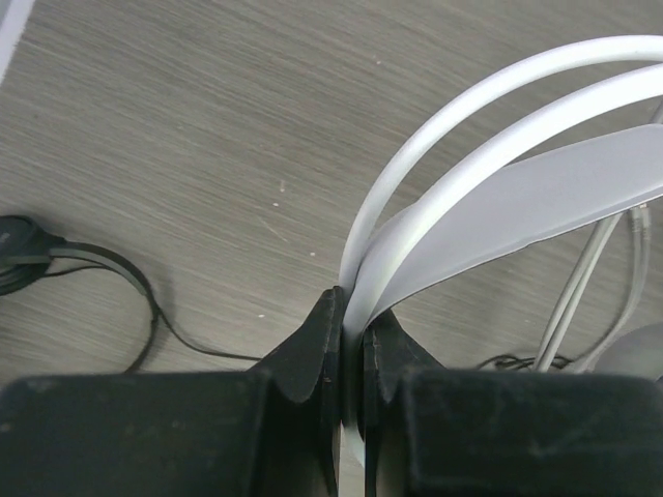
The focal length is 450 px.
So how far is the spot at pixel (x=500, y=47) from the spot at pixel (x=98, y=234) in cm?
40.8 centimeters
Say how far the spot at pixel (x=269, y=138) is from the spot at pixel (x=338, y=309). Measure in cm.
31.4 centimeters
How far does the camera sit from the spot at pixel (x=539, y=349) in cm?
43.3 centimeters
Between the spot at pixel (x=269, y=138) and the spot at pixel (x=338, y=309), which is further from where the shot was taken?
the spot at pixel (x=269, y=138)
Distance of the spot at pixel (x=500, y=47) from the lens in cm?
42.3 centimeters
How far away does the spot at pixel (x=122, y=55) sit from the point where this was shot in cm?
39.1 centimeters
i need the depth for the spot at pixel (x=248, y=343)
Measure in cm.
41.3 centimeters
Along the viewing direction, how far away is the spot at pixel (x=98, y=234) in cm?
39.6 centimeters
